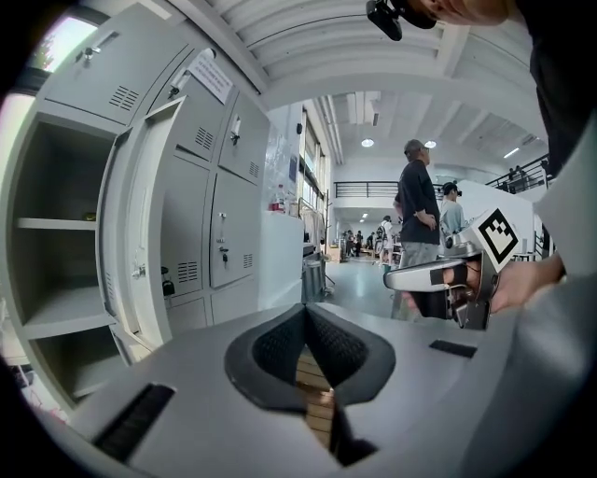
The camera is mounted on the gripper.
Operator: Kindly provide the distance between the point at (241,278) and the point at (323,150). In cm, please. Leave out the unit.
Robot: 530.5
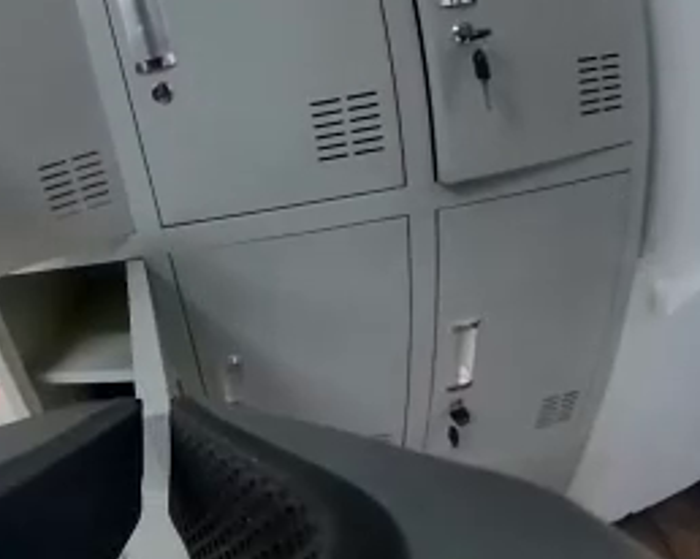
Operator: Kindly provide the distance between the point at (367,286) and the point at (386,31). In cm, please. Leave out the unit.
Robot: 26.5
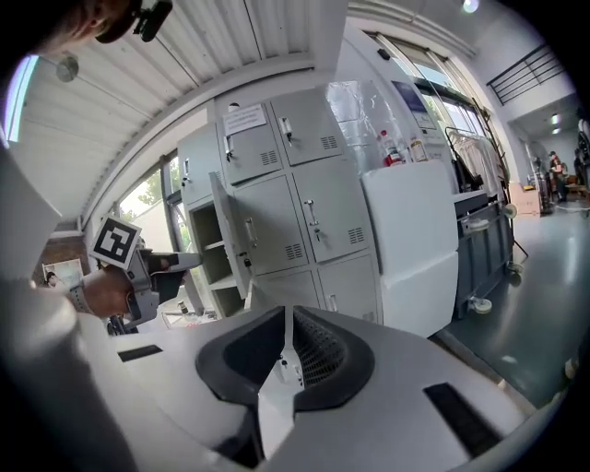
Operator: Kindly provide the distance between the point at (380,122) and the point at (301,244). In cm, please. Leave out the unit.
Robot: 83.6
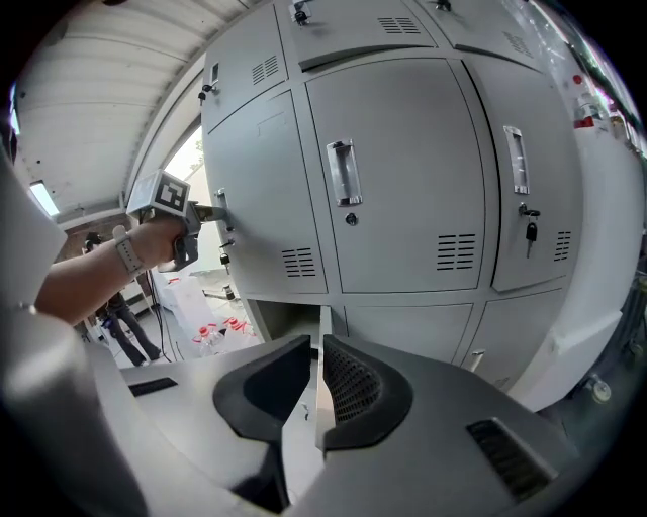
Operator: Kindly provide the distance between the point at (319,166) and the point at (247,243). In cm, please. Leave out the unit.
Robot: 23.4
